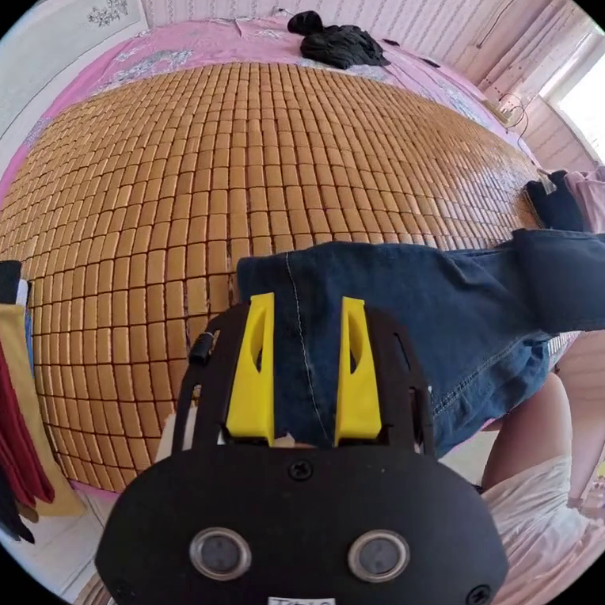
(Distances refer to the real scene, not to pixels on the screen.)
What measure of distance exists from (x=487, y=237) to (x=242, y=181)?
1.622ft

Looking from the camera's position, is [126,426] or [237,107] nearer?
[126,426]

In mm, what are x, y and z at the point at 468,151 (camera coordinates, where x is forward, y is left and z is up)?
(459, -497, 449)

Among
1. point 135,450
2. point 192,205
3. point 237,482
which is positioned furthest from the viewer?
point 192,205

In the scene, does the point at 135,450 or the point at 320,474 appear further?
the point at 135,450

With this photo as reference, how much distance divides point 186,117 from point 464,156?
700mm

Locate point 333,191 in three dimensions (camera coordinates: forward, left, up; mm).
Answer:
(307, -46, 166)

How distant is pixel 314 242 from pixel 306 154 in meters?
0.172

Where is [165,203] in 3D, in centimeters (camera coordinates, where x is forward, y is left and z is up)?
(26.0, 19.2, 13.5)

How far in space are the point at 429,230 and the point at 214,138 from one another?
0.398 metres

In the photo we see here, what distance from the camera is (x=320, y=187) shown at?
1.003ft

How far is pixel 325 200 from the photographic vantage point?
29.9 centimetres

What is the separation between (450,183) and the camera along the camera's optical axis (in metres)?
0.388

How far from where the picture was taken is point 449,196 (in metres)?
0.372

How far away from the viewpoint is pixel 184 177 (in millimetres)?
273

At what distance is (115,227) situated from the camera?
24.0 cm

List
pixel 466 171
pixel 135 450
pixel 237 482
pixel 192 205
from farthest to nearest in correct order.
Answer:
1. pixel 466 171
2. pixel 192 205
3. pixel 135 450
4. pixel 237 482

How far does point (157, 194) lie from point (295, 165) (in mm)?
216

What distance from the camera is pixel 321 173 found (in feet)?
1.021

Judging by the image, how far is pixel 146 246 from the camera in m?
0.241

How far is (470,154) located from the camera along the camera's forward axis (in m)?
0.459

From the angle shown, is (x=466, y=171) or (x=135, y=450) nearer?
(x=135, y=450)
